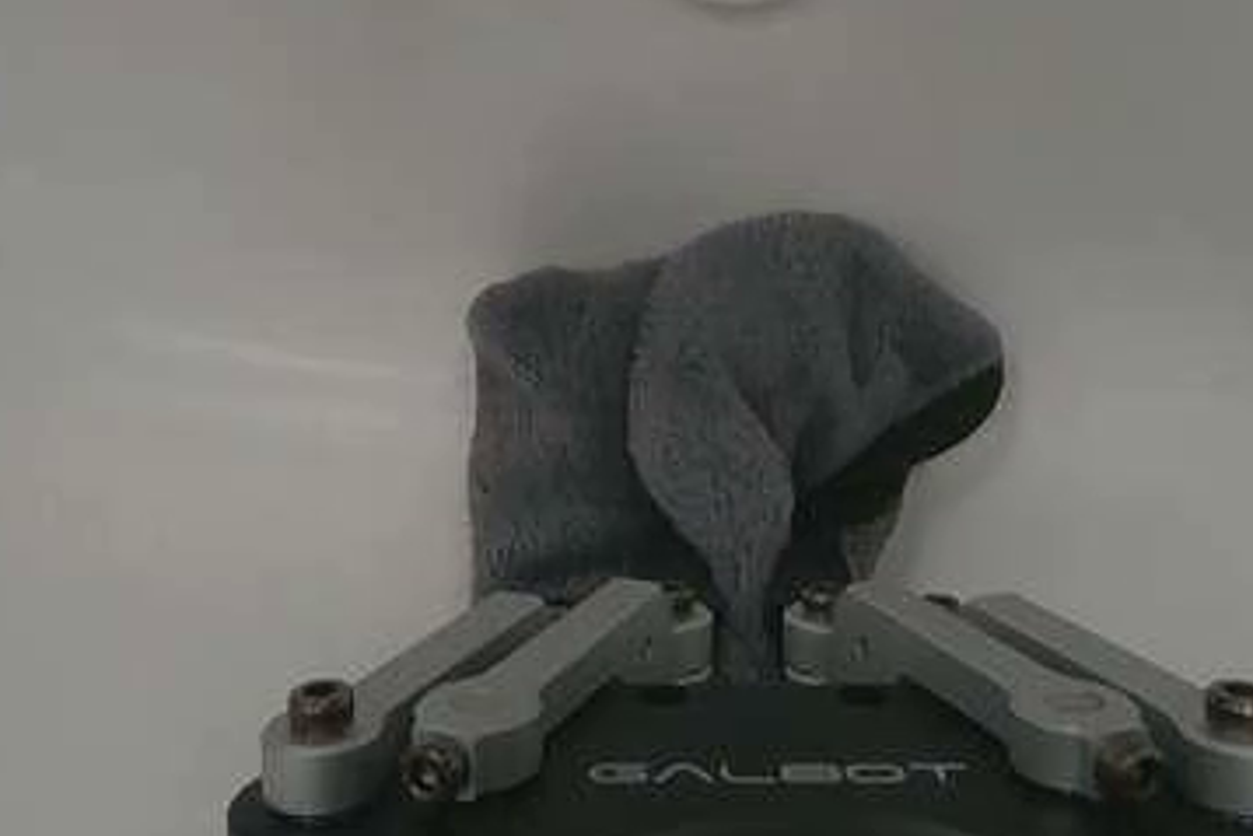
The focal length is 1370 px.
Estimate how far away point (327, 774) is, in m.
0.11
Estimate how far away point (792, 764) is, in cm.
11.9
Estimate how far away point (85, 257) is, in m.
0.24
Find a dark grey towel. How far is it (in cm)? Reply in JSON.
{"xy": [715, 414], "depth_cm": 18.6}
